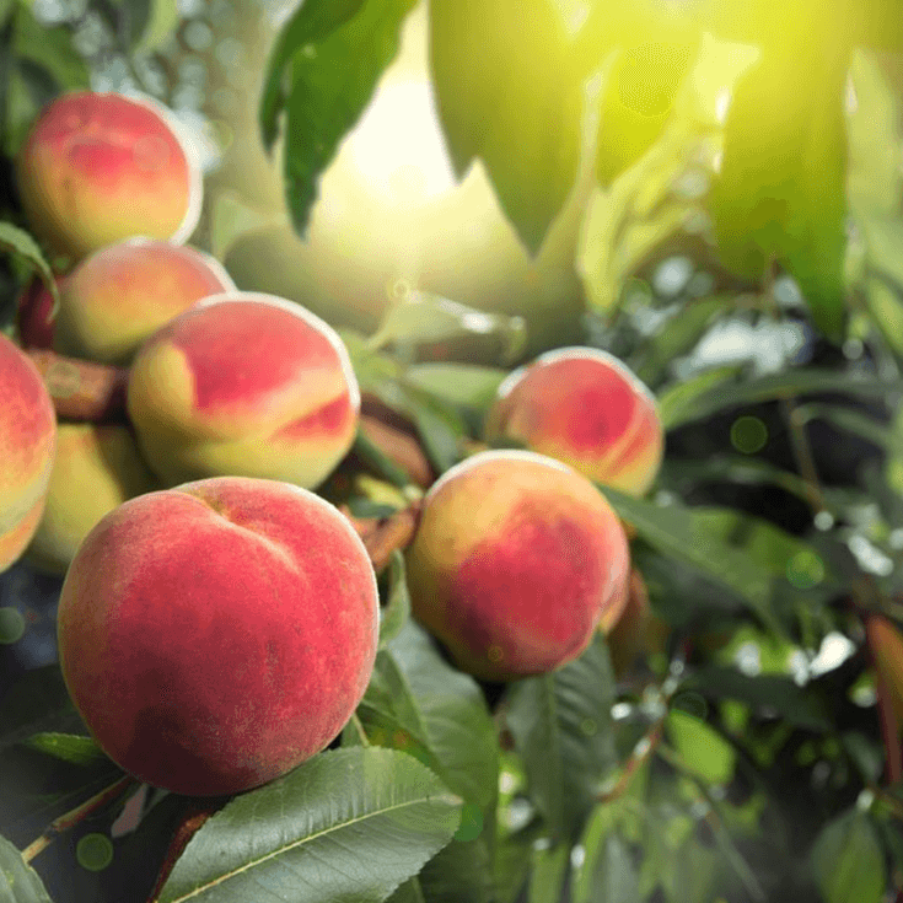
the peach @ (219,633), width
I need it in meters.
~0.073 m
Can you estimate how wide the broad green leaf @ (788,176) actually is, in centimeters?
~3.7 cm
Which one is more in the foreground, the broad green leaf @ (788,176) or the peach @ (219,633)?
the peach
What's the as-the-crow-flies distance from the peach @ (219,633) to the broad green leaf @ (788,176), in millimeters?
~220 mm
